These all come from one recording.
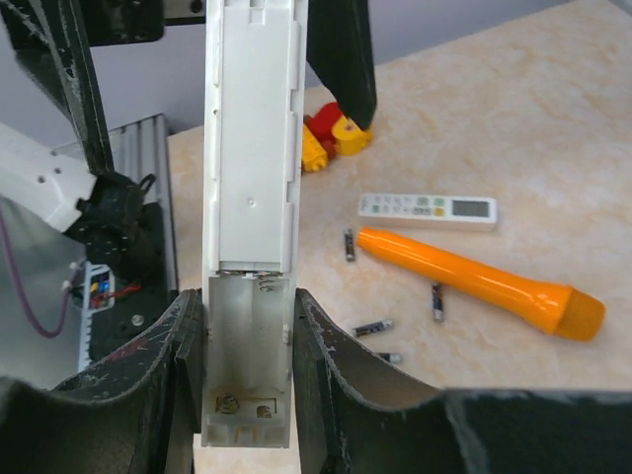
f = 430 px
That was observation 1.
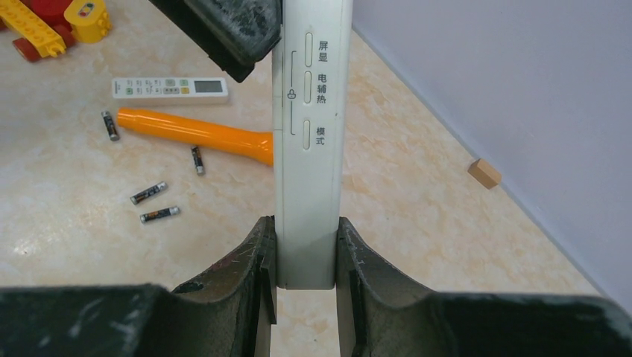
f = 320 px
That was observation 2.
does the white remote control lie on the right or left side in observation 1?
right
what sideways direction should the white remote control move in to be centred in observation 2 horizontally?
right
